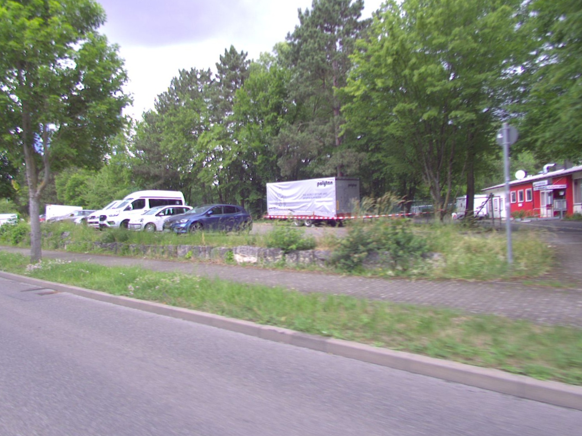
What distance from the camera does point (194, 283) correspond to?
27.4 feet

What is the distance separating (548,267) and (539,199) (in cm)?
4264

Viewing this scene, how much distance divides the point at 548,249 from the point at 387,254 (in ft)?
12.9

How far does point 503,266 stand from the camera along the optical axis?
8.25m

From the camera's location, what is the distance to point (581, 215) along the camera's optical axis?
119 feet

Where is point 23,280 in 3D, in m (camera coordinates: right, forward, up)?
(-7.82, 11.58, -1.77)

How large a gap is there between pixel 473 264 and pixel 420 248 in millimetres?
1029

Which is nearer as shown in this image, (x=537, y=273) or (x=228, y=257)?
(x=537, y=273)

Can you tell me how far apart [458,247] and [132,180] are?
4292 cm

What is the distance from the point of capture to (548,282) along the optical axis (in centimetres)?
742

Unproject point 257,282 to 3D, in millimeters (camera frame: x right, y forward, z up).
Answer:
(-738, 8945, -1363)

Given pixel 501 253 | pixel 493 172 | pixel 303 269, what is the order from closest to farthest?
pixel 501 253
pixel 303 269
pixel 493 172

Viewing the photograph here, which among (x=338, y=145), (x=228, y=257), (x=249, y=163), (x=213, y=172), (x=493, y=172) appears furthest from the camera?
(x=249, y=163)

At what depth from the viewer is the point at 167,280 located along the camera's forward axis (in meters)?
8.78

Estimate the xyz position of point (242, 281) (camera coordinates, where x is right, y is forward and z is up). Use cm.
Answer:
(-109, 914, -137)

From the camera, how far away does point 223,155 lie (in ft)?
119

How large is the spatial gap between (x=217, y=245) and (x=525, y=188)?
44.7m

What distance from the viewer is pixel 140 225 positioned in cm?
1941

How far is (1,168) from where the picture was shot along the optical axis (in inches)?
944

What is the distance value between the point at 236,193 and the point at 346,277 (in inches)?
1112

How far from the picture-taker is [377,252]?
9377 mm

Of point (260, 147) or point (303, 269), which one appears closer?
point (303, 269)

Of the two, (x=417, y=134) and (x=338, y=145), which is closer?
(x=417, y=134)
